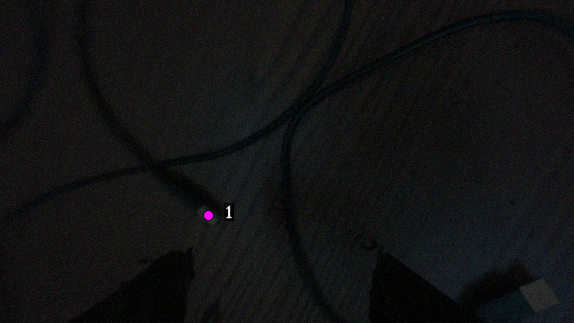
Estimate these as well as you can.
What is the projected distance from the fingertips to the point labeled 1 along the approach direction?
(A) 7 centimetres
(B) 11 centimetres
(A)
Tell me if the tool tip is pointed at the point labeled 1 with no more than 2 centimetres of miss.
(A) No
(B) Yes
(A)
